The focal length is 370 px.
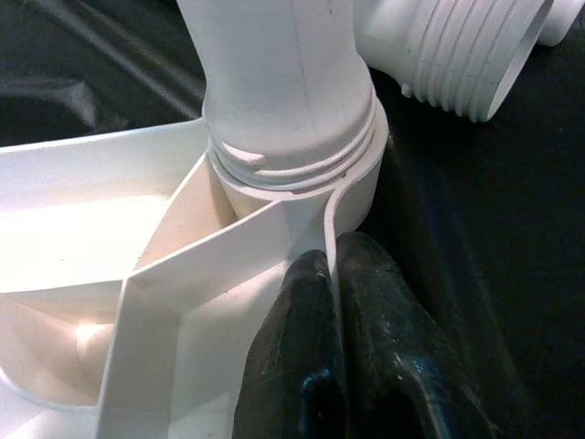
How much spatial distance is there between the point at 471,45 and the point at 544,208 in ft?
0.208

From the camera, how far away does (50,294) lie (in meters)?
0.120

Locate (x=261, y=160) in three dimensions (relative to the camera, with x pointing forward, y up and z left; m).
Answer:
(0.095, 0.015, 0.008)

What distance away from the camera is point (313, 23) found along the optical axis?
71mm

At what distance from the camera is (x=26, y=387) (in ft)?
0.361

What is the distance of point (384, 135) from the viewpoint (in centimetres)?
10.4

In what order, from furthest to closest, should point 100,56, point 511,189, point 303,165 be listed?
point 100,56 → point 511,189 → point 303,165

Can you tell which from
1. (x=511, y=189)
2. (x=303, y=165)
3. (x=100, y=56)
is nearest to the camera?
(x=303, y=165)

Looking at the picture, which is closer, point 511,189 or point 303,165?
point 303,165

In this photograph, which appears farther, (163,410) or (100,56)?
(100,56)

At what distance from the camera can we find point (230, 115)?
9.1cm

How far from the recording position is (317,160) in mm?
94

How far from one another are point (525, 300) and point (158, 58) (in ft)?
0.669

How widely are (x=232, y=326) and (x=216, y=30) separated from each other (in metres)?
0.088

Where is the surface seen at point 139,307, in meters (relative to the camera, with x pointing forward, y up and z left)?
(0.112, -0.027, 0.047)

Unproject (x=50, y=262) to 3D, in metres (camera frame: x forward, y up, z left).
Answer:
(0.152, -0.018, 0.101)

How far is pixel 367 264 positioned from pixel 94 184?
133mm

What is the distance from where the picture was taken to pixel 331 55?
0.262ft

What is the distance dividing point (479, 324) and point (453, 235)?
1.22 inches

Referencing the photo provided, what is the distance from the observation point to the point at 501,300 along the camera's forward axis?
0.116 metres

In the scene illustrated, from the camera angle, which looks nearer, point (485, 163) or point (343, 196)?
point (343, 196)

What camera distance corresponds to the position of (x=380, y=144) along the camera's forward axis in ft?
0.333

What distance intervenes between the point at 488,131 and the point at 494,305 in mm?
72
